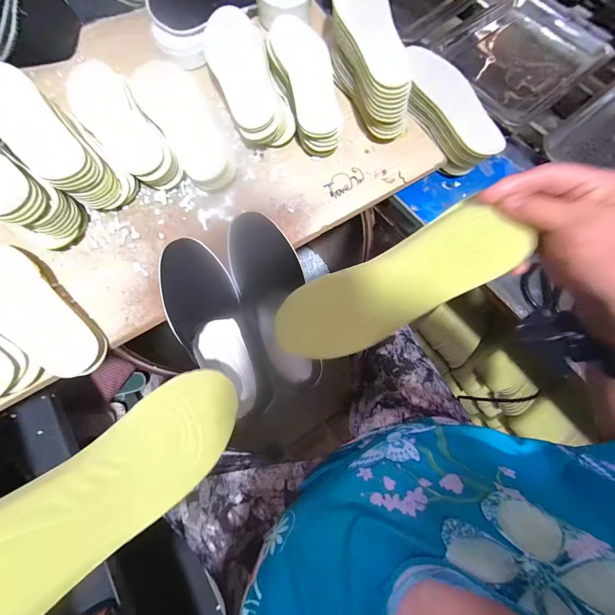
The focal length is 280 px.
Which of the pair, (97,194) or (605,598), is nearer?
(605,598)

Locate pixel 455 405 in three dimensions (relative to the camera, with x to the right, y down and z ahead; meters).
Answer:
(0.228, 0.150, 0.434)

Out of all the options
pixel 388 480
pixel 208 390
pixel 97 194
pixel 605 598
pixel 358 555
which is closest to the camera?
pixel 605 598

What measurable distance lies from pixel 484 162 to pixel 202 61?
1.847 ft

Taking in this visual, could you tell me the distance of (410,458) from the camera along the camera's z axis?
244mm

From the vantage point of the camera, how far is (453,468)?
221 mm

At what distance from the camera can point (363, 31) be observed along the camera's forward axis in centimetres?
51.1

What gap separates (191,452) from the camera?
25.3cm

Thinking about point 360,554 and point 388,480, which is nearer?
point 360,554

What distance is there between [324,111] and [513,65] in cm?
54.2

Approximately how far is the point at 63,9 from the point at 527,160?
37.26 inches

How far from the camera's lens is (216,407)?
29.2 centimetres

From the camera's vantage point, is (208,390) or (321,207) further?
(321,207)

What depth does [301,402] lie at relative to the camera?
2.857 feet

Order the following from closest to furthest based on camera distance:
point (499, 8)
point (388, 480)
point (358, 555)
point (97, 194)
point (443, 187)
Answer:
1. point (358, 555)
2. point (388, 480)
3. point (97, 194)
4. point (443, 187)
5. point (499, 8)

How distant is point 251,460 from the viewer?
48.0 centimetres

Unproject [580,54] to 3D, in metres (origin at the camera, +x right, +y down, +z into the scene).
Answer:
(0.609, -0.567, 0.632)

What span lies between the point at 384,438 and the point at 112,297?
414mm

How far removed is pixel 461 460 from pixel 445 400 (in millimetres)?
227

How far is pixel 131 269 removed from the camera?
1.401 ft

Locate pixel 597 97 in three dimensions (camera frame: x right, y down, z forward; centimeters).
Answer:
(63.4, -46.0, 61.9)

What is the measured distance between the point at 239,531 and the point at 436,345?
61.7 cm

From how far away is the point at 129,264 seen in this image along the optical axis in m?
0.429
